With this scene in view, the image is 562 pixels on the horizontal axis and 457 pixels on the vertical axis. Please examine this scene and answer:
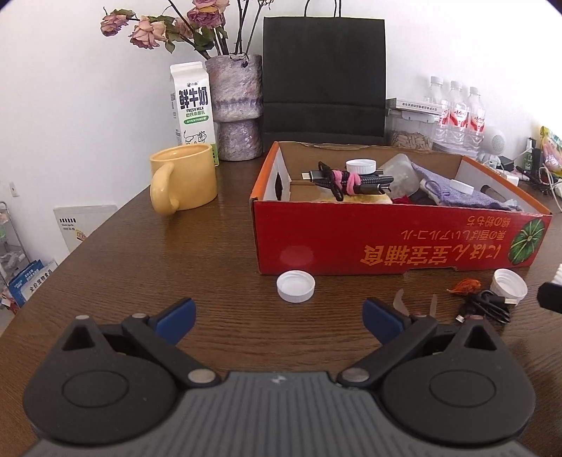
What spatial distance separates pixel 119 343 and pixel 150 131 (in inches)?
28.69

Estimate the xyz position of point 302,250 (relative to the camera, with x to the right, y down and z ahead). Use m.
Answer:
(0.019, 0.012, 0.208)

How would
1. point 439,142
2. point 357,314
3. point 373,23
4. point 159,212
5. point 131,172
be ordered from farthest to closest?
point 131,172 → point 439,142 → point 373,23 → point 159,212 → point 357,314

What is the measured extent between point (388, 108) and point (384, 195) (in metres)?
0.360

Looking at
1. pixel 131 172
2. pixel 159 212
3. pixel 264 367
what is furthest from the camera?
pixel 131 172

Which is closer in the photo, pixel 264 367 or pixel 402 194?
pixel 264 367

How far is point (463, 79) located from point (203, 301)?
0.770 metres

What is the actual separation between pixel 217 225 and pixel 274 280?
4.85 inches

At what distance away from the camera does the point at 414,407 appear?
0.043 metres

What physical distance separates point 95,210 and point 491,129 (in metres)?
1.307

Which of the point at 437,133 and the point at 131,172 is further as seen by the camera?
the point at 131,172

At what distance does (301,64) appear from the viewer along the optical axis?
1.469ft

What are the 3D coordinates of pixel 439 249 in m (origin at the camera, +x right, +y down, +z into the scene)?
(0.139, 0.012, 0.198)

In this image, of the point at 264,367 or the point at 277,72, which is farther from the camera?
the point at 277,72

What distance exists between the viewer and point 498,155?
1.678 ft

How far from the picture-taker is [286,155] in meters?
0.390

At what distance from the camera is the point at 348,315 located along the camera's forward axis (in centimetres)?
18.4

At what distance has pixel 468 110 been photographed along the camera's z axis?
0.485 meters

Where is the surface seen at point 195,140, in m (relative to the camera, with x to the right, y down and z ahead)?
(-0.169, -0.191, 0.489)

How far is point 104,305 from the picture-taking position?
19.3 centimetres

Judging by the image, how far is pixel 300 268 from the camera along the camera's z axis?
0.719ft

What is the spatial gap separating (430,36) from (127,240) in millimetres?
782

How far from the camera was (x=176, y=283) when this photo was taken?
0.221m
